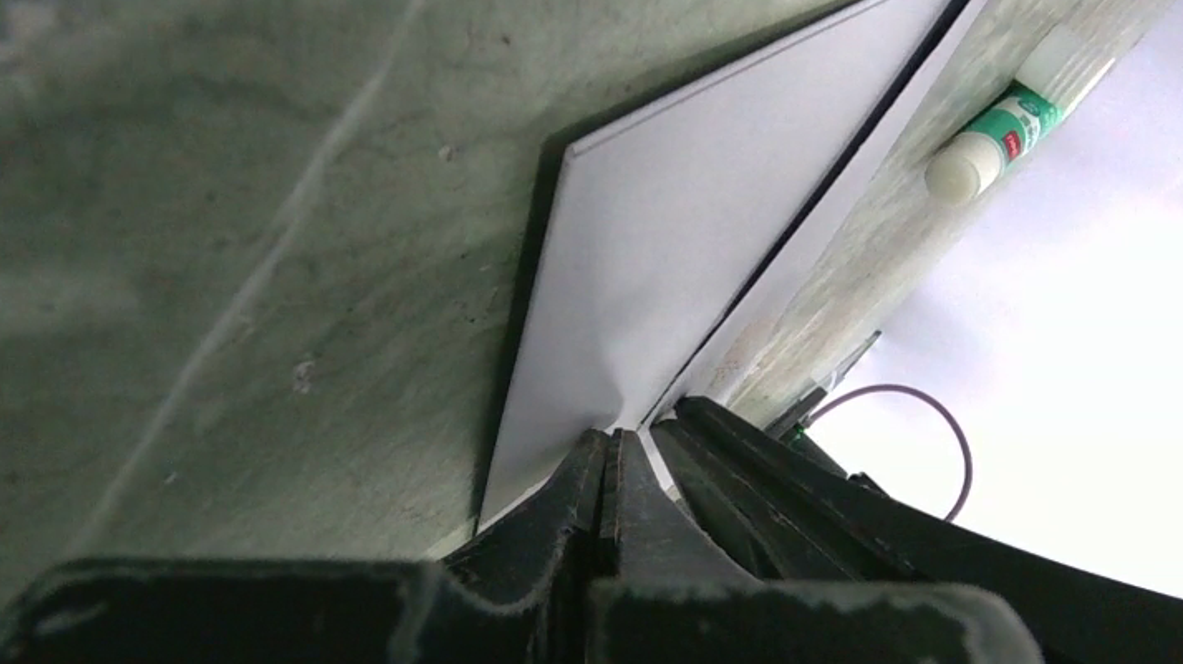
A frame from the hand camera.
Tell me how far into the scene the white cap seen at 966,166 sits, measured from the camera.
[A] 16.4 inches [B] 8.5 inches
B
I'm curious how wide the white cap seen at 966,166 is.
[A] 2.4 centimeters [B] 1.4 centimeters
A
